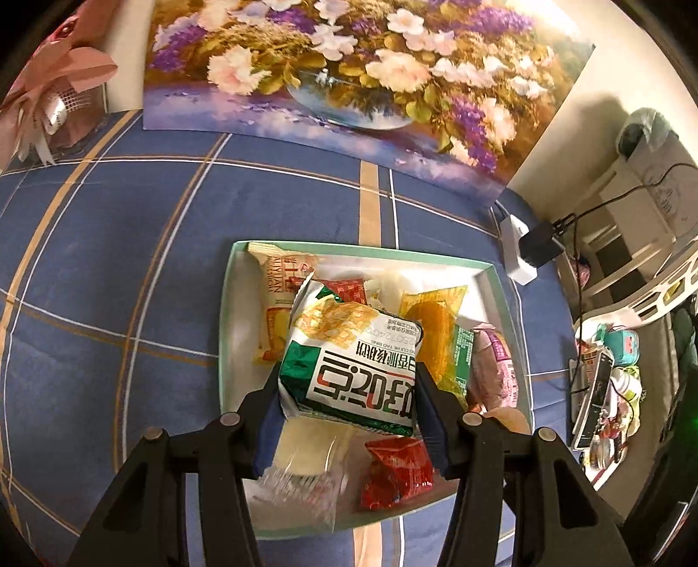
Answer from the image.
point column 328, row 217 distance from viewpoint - 283 millimeters.
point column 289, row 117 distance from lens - 289 millimeters.
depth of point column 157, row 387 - 166 millimeters.
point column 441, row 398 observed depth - 88 millimeters.
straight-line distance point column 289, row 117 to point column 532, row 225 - 507 millimeters.
